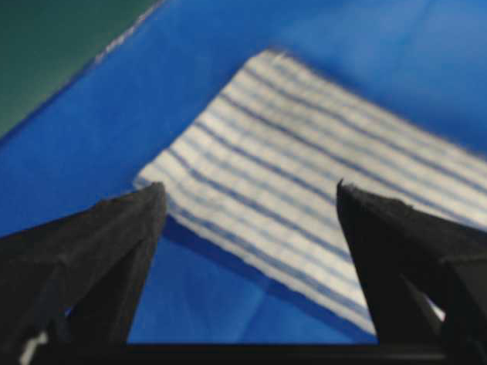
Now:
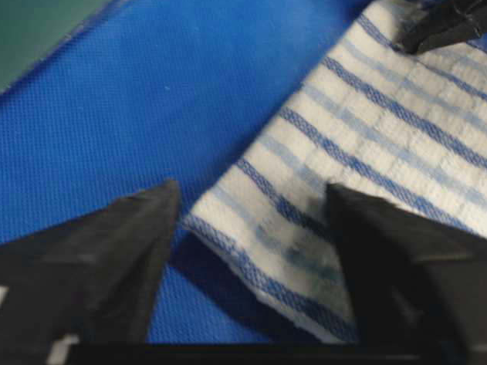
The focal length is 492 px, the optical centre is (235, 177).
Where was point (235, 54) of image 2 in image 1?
[165, 92]
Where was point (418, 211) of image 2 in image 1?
[274, 174]
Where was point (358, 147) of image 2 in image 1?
[239, 140]
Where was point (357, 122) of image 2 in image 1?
[239, 127]
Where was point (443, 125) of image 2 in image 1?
[291, 128]
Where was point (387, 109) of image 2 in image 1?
[257, 120]
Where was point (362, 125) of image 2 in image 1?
[242, 128]
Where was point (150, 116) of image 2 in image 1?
[114, 128]
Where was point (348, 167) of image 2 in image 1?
[233, 152]
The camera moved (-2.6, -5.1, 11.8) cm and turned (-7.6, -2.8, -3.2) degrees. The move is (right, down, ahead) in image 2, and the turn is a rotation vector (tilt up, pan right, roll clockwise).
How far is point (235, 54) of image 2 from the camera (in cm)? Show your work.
In image 1: (165, 92)
Lens distortion: small
Without the rotation = (165, 92) rotated by (7.6, 2.8, 3.2) degrees = (194, 20)
Parallax in x = 194 − 235 = -41 px
Pixels from centre = 194 − 235 = -41 px
Depth = (focal length × move right − pixels from centre × move ahead) / parallax = (492 × (-2.6) − (-41) × 11.8) / (-41) = (-1279.2 − (-483.8)) / (-41) = -795.4 / (-41) = 19.4 cm
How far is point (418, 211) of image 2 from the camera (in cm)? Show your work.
In image 1: (274, 174)
Lens distortion: small
Without the rotation = (274, 174) rotated by (7.6, 2.8, 3.2) degrees = (301, 111)
Parallax in x = 301 − 418 = -117 px
Pixels from centre = 301 − 235 = 66 px
Depth = (focal length × move right − pixels from centre × move ahead) / parallax = (492 × (-2.6) − 66 × 11.8) / (-117) = (-1279.2 − 778.8) / (-117) = -2058 / (-117) = 17.6 cm
